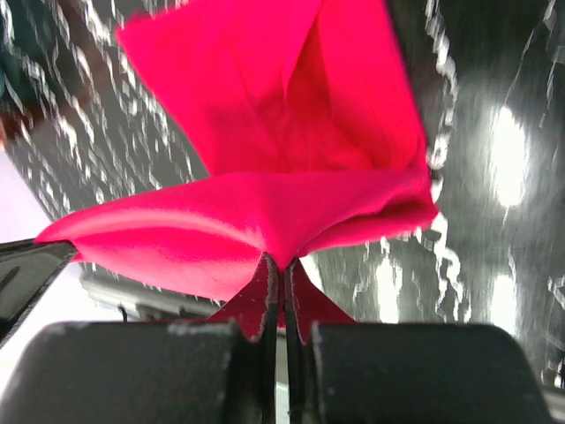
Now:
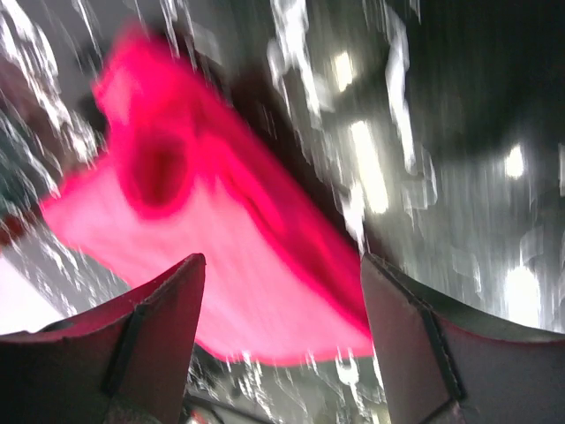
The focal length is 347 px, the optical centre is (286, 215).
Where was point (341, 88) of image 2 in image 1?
out of view
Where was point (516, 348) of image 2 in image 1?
on the gripper
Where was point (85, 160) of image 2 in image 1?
out of view
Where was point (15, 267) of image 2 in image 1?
[17, 167]
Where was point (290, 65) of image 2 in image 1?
out of view
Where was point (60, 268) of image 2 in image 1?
[72, 148]
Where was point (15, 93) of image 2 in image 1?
out of view
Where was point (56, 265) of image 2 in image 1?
[69, 145]
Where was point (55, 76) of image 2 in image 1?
out of view
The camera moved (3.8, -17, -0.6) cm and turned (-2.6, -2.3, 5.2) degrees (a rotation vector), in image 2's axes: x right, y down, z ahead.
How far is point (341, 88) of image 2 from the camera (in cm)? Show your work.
Match in image 1: out of view, so can't triangulate
Depth ≈ 15.2 cm
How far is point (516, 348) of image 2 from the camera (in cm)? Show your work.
Match in image 1: it moves with the camera, so can't triangulate
Depth ≈ 4.9 cm
